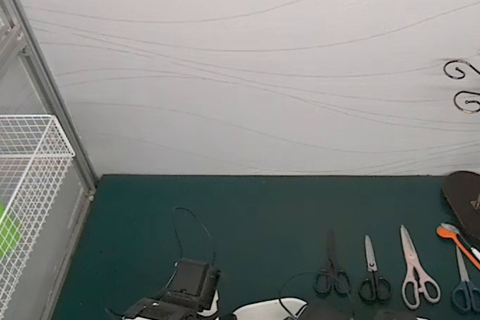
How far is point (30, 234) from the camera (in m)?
0.71
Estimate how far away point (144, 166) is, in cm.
123.5
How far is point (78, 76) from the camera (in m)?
1.04
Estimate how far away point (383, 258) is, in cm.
109.2
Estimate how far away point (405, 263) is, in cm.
108.0
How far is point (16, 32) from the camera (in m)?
0.93
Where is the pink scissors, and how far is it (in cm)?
(419, 285), 104.3 cm
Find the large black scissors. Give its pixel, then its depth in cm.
(335, 278), 106.0 cm
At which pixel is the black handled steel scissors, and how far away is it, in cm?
(376, 287), 103.8 cm
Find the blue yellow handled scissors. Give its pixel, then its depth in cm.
(466, 296), 102.6 cm
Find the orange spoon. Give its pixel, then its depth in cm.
(442, 231), 114.0 cm
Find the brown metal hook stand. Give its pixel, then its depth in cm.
(478, 202), 116.0 cm
